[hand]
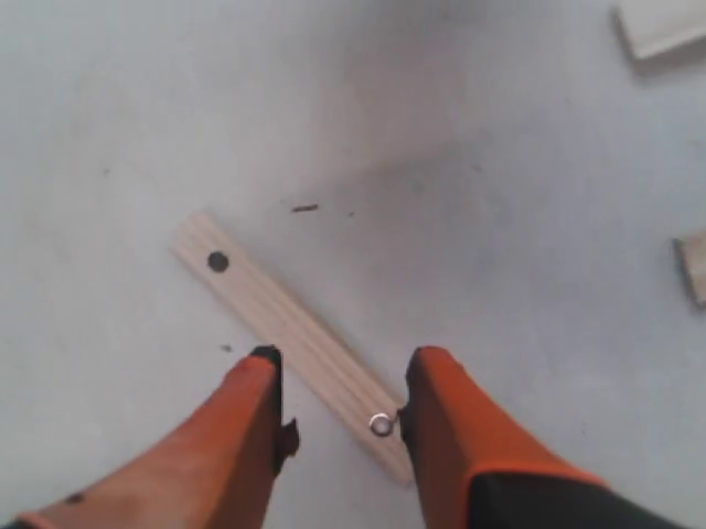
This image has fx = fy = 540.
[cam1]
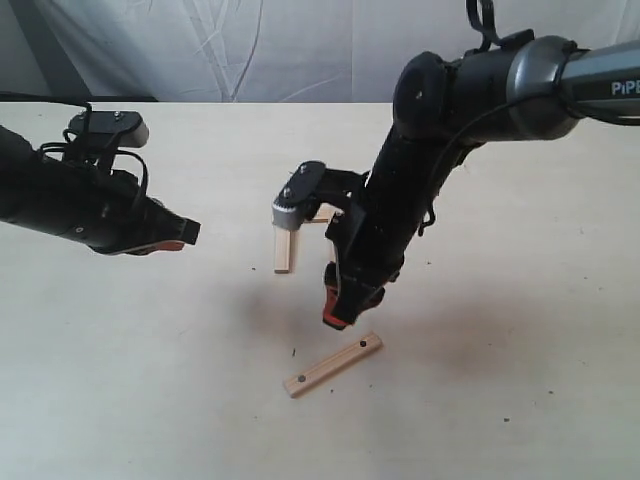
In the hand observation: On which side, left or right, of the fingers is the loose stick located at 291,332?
Left.
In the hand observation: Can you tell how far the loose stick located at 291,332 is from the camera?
18.5 cm.
